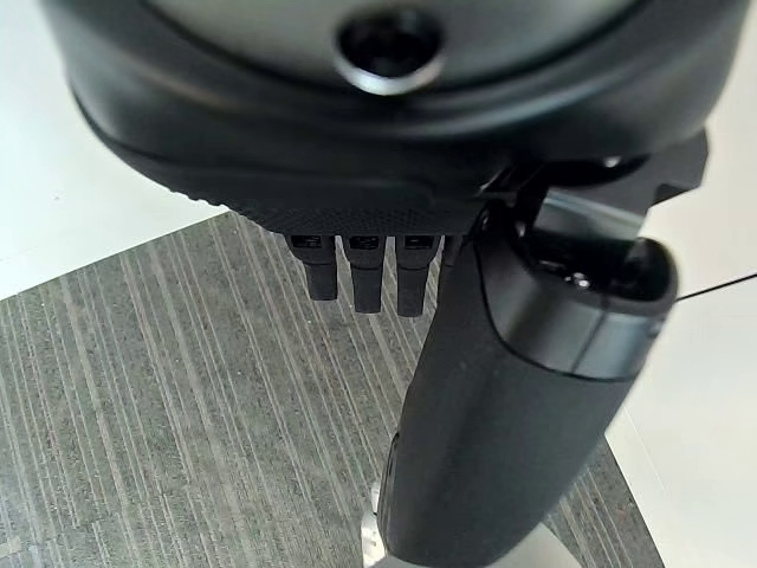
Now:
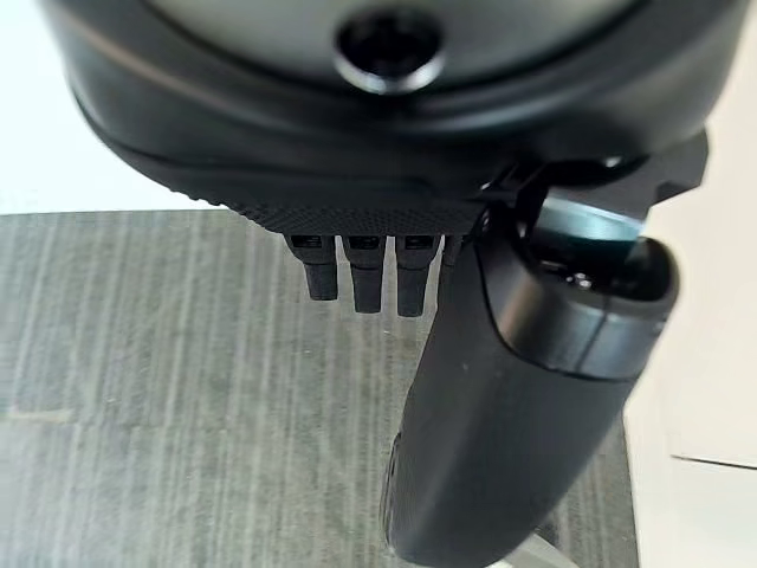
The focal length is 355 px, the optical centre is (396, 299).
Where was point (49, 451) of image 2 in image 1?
out of view
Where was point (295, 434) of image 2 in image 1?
[259, 457]
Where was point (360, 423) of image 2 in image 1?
[318, 417]
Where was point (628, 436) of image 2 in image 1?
hidden
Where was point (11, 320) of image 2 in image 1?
out of view
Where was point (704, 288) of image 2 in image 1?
hidden
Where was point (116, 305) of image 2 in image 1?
[18, 412]
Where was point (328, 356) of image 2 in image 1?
[262, 369]
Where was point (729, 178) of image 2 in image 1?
hidden
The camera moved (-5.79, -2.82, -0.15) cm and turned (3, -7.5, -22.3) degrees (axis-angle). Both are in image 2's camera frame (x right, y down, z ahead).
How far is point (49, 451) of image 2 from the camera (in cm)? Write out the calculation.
Match in image 1: out of view, so can't triangulate
Estimated depth: about 57.1 cm
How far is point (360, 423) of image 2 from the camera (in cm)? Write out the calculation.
Match in image 1: (318, 417)
Lens distortion: small
With the camera's turn undone = (318, 417) rotated by (-3, 7.5, 22.3) degrees = (322, 405)
Parallax in x = 322 - 360 = -38 px
Pixels from centre = 322 - 396 = -74 px
Depth = (focal length * move right - pixels from centre * move ahead) / parallax = (355 * (-5.79) - (-74) * (-0.15)) / (-38) = (-2055.45 - 11.1) / (-38) = -2066.55 / (-38) = 54.4 cm
